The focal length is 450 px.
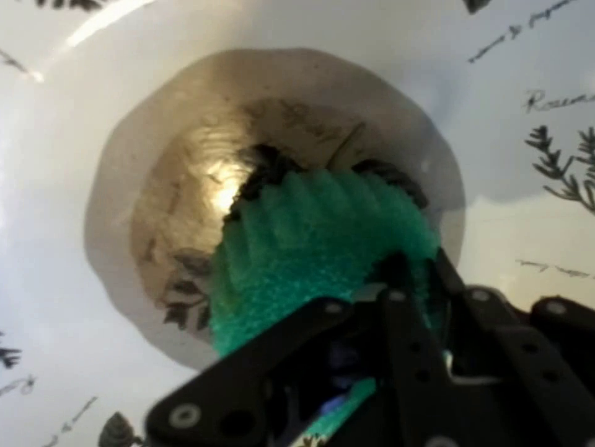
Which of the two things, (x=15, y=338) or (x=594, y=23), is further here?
(x=15, y=338)

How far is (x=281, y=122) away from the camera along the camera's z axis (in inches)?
6.51

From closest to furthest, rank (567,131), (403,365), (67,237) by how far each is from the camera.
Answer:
(403,365), (567,131), (67,237)

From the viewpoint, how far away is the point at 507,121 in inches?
6.28

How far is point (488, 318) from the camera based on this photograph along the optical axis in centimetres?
11.2

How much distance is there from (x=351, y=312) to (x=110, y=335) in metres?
0.13

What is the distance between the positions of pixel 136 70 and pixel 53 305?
10.2cm

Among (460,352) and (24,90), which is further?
(24,90)

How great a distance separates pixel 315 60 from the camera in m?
0.16

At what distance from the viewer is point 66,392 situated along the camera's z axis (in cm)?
20.6

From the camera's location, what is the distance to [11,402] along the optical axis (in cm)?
19.7

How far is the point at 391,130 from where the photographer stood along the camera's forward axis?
0.17 meters

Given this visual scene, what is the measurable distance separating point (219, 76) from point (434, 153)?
0.273ft

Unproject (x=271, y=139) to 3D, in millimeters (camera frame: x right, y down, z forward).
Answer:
(-9, -31, 168)

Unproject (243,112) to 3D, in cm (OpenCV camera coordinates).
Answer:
(-1.9, -3.9, 16.4)

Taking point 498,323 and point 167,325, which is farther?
point 167,325

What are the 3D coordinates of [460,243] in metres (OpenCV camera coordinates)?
(0.068, 0.008, 0.186)

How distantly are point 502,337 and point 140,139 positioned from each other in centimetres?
13.5

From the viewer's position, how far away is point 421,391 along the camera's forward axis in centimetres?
8.1

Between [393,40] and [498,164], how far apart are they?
0.06 metres

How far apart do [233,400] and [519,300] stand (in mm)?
145

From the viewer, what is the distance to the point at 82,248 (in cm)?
18.4

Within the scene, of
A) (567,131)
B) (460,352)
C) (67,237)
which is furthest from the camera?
(67,237)
